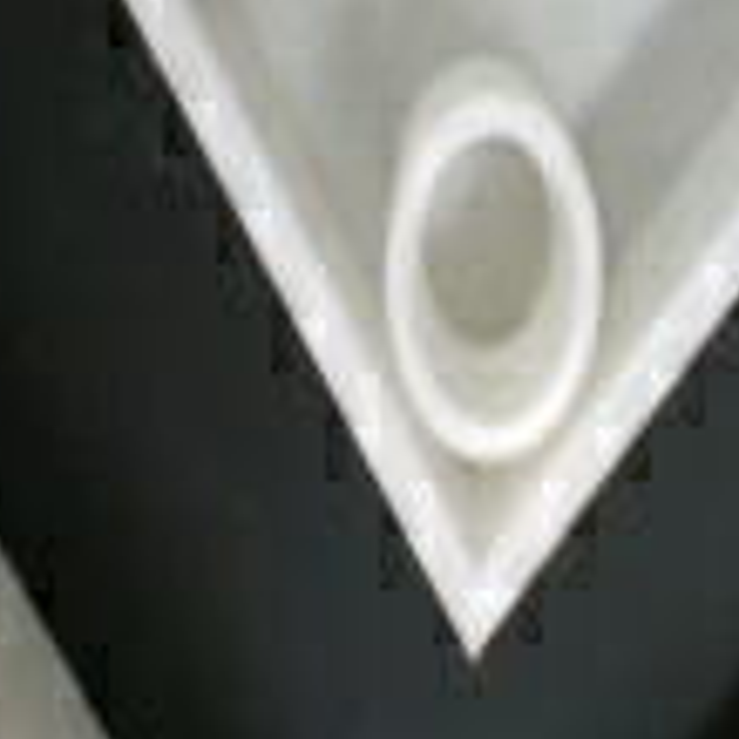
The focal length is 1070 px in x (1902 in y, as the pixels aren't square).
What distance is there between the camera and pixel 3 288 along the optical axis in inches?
7.54

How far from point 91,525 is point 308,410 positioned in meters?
0.041

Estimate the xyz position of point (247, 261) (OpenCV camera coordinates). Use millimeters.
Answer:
(-21, -11, 190)

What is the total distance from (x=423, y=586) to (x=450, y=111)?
6.1 centimetres

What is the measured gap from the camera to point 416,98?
7.07 inches

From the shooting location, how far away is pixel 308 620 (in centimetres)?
20.1

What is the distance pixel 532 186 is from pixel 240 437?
0.191 feet

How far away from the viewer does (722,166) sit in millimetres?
167

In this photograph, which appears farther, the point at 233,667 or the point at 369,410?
the point at 233,667

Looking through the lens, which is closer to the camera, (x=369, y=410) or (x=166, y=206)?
(x=369, y=410)

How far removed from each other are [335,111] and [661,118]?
5.5 cm

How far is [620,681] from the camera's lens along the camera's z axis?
0.659ft

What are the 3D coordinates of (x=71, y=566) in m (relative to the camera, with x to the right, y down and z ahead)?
(-0.054, 0.020, 0.200)

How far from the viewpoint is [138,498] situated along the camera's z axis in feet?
0.649

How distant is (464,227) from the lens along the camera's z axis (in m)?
0.185

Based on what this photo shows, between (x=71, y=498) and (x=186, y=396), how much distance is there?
2.4 cm

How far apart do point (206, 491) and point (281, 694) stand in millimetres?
26

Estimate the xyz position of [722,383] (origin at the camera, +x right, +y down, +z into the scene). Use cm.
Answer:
(6.4, 0.1, 18.9)

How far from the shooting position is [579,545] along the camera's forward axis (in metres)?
0.196

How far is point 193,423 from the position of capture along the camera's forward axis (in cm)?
19.5

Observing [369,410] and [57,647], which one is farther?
[57,647]
